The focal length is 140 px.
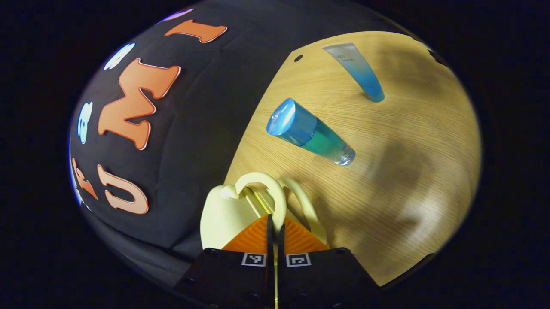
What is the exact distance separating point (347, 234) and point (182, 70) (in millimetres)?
680

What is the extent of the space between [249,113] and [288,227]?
0.523 m

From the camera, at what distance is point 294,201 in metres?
0.223

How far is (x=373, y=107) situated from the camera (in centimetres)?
15.4

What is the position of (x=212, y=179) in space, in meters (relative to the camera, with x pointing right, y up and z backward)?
(-0.276, -0.105, -0.559)

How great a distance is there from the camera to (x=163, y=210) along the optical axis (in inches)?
19.01

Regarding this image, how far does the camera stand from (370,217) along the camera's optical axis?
121mm

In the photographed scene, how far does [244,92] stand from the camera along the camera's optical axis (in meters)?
0.494

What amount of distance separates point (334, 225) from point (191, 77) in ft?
2.093

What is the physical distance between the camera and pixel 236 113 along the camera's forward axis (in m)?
0.510

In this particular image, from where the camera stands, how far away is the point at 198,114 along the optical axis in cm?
43.8

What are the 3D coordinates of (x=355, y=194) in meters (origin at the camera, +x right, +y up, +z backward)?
(0.105, -0.053, -0.151)

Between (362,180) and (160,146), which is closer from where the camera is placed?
(362,180)

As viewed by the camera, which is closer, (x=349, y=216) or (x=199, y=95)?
(x=349, y=216)

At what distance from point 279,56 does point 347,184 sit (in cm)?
63.9

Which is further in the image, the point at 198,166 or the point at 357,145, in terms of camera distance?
the point at 198,166

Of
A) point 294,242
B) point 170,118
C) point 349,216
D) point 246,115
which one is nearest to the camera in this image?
point 294,242

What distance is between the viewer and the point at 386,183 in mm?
120

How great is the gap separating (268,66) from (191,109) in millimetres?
374

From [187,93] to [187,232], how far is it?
82.2 centimetres

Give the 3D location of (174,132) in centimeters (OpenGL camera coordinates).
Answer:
(-38.4, 11.2, -42.0)

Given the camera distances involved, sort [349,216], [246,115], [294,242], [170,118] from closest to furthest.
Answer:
[294,242] < [349,216] < [170,118] < [246,115]

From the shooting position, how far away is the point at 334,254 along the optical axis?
0.204 ft
